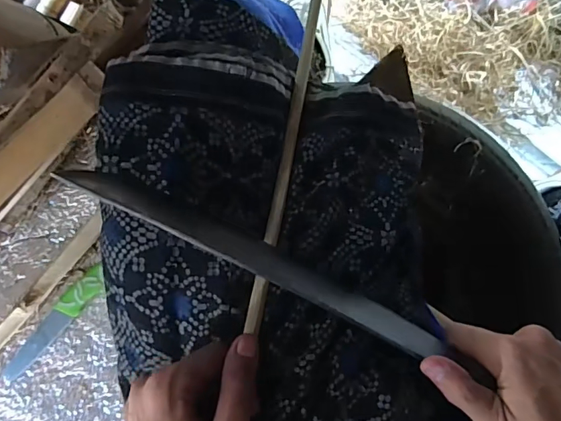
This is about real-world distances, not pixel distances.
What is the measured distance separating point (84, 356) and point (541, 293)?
53.3 cm

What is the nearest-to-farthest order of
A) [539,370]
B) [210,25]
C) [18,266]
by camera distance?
1. [539,370]
2. [210,25]
3. [18,266]

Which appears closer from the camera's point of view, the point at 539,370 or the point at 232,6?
the point at 539,370

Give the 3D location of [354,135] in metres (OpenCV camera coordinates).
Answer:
(0.056, -0.057, 0.336)

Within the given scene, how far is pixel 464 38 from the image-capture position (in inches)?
33.85

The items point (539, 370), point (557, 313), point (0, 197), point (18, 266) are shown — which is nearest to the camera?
point (539, 370)

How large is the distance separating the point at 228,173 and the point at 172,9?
0.130 metres

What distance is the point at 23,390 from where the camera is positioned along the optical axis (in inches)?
17.23

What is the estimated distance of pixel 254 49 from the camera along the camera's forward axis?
0.330 metres

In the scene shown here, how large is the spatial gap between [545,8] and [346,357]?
87.9 cm

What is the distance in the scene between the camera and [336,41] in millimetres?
859

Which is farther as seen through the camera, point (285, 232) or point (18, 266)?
point (18, 266)

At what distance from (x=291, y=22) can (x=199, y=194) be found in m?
0.440

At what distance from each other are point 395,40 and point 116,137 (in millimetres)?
722

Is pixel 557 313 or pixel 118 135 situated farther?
pixel 557 313

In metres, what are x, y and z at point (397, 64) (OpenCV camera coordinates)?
(0.140, -0.174, 0.532)

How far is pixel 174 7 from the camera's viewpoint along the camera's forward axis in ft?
1.067

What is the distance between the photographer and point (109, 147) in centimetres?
29.0

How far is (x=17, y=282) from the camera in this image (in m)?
0.430

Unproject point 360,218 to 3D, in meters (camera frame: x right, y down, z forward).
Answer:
(0.057, 0.005, 0.320)

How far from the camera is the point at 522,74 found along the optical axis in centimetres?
88.2

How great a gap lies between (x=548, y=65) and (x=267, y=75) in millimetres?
829

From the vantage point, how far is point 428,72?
845 millimetres
